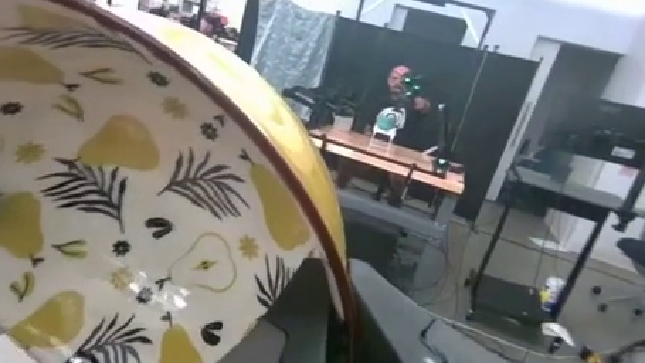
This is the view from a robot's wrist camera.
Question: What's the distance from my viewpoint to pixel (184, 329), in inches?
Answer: 5.8 in.

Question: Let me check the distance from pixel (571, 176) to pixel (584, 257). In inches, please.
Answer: 20.7 in.

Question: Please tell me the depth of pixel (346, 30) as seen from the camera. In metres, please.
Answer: 3.666 m.

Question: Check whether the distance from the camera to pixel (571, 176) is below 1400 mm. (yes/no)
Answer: No.

